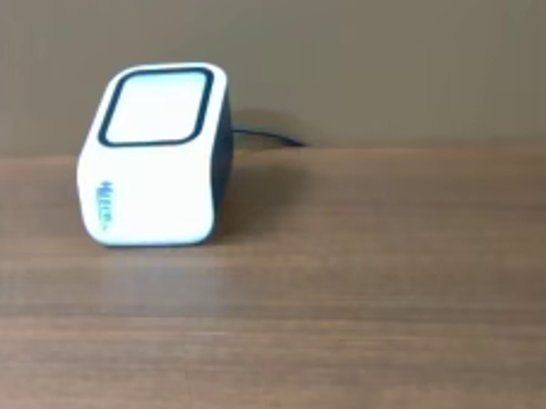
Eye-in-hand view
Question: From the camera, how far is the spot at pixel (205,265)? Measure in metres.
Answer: I'd say 0.497 metres.

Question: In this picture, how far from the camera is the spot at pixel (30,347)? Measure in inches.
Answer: 17.4 inches, roughly.

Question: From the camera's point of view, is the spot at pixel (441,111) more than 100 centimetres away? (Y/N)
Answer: N

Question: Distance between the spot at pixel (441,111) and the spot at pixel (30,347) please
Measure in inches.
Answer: Straight line: 13.6 inches.

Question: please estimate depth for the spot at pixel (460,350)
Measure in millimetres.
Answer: 396 millimetres, roughly.

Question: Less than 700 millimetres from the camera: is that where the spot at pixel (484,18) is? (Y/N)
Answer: Y

